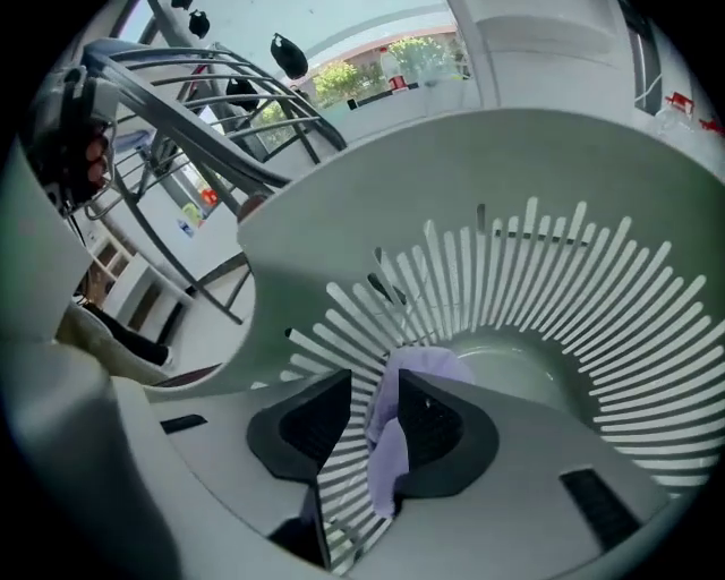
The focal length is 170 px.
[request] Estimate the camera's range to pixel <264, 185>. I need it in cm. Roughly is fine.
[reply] Approx. 19 cm.
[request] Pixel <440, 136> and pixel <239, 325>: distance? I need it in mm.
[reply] Approx. 806 mm.
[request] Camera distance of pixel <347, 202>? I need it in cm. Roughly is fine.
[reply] Approx. 9 cm.
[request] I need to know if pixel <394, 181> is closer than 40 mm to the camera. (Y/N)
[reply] N.
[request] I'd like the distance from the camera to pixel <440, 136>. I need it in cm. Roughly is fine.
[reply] Approx. 7 cm.
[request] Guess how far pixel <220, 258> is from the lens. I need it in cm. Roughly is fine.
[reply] Approx. 96 cm.
